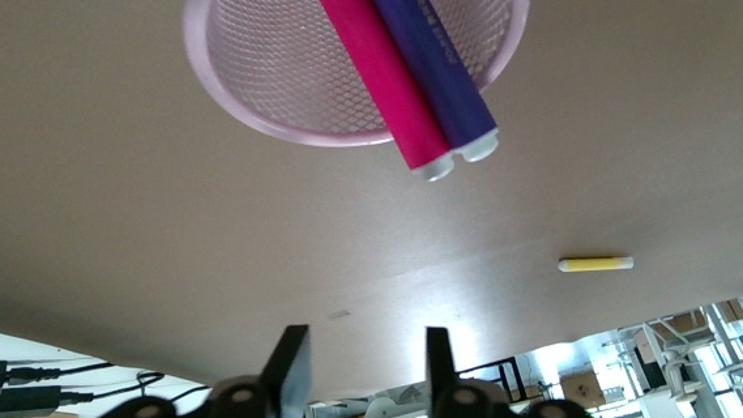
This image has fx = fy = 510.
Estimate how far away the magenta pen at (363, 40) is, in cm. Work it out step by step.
Physical span ≈ 1.3 cm
Edge pixels: (346, 50), (387, 28)
Span in pixels = √((387 - 346)² + (50 - 28)²) = 47 px
Depth = focal length × physical span / span in pixels = 510 × 1.3 / 47 = 14.1 cm
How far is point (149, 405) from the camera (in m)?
0.109
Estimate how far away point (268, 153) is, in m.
0.327
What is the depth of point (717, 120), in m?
0.420
